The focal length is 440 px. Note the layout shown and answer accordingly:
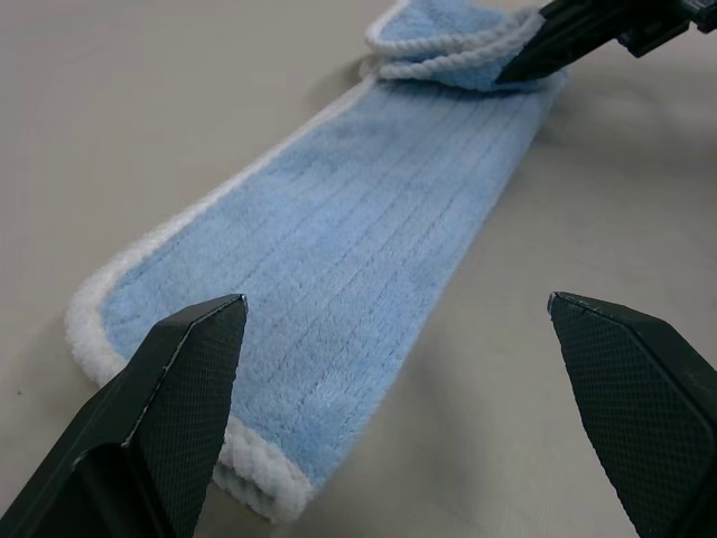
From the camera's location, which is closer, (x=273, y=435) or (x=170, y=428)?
(x=170, y=428)

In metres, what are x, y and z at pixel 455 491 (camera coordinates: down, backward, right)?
(0.062, -0.123, 0.027)

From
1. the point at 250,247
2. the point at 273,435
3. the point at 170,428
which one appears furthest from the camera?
the point at 250,247

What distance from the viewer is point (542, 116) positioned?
0.838 feet

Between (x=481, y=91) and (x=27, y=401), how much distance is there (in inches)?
10.13

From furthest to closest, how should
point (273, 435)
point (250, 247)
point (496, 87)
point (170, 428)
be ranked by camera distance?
1. point (496, 87)
2. point (250, 247)
3. point (273, 435)
4. point (170, 428)

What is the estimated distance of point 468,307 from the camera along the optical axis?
164mm

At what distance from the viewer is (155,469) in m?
0.061

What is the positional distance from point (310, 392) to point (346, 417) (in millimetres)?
13

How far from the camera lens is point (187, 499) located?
0.069 m

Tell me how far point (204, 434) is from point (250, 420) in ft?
0.152

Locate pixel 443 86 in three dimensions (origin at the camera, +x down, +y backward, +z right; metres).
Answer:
(-0.109, -0.259, 0.050)

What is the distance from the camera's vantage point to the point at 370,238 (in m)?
0.176

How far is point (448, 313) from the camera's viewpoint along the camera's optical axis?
0.530 feet

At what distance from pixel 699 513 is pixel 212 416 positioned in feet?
0.254

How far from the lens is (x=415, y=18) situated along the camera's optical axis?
0.269m

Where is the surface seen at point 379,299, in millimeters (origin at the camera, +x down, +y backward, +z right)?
(10, -156, 7)

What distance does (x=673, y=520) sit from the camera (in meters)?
0.063

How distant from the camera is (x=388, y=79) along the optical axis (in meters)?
0.261

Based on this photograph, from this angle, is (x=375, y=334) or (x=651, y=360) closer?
(x=651, y=360)

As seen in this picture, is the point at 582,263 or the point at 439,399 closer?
the point at 439,399

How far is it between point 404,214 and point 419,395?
7.9 centimetres
